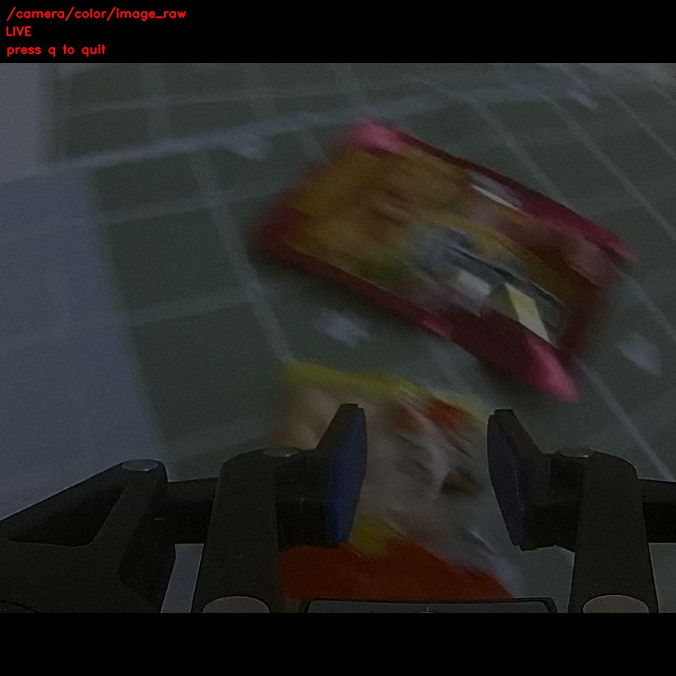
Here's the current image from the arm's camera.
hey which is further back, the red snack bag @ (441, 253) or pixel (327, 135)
pixel (327, 135)

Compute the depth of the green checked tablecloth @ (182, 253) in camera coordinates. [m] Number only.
0.231

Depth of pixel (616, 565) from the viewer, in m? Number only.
0.069

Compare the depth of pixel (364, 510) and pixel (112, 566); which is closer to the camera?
pixel (112, 566)

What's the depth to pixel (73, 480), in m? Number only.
0.175

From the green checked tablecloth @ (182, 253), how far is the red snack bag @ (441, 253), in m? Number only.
0.094

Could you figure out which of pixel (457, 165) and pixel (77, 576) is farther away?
pixel (457, 165)

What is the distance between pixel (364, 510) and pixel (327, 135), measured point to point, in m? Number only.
0.177

